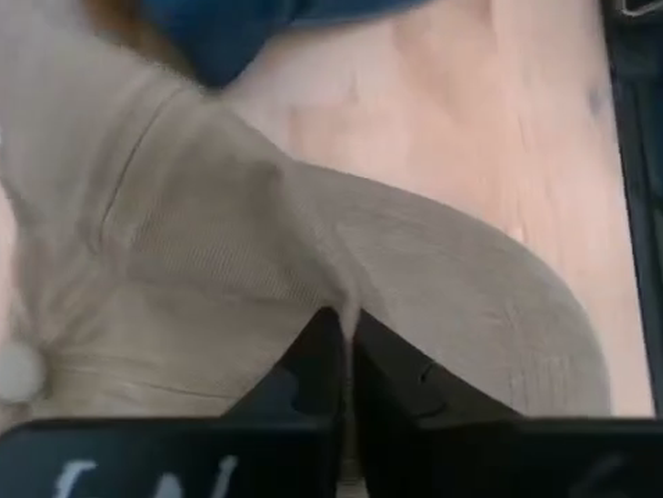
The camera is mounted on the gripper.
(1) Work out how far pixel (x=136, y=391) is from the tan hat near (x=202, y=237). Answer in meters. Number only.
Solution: 0.050
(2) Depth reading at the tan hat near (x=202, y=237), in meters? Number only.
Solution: 0.134
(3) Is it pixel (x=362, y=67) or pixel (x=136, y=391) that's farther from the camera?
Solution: pixel (x=362, y=67)
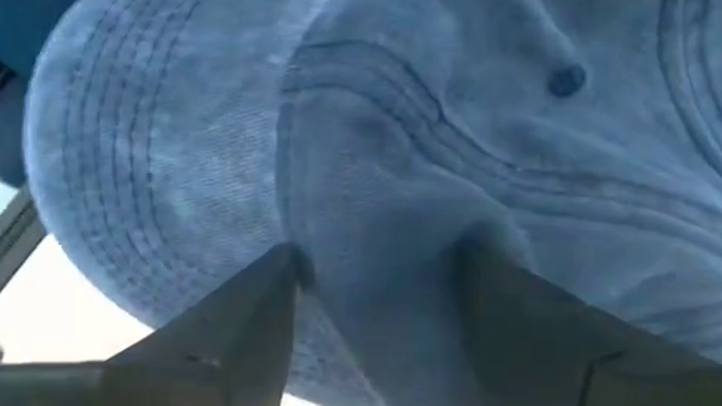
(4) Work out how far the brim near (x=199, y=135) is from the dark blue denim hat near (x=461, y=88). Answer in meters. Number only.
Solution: 0.058
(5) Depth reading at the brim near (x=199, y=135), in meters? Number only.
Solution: 0.105
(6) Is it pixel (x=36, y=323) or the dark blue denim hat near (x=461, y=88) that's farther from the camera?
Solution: pixel (x=36, y=323)
